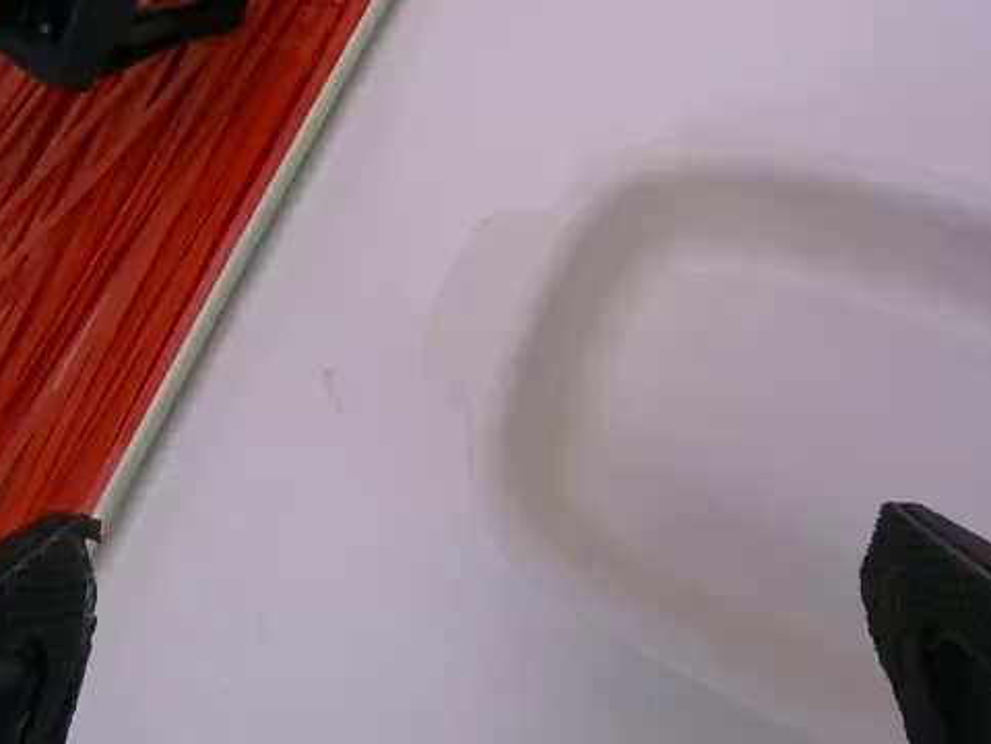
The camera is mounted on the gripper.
In the photo, is the white dish near (808, 393) right or left of the pale tray near (126, 211)? Answer: right
Image-space vertical direction needed to move the white dish near (808, 393) onto the pale tray near (126, 211): up or down? Answer: up
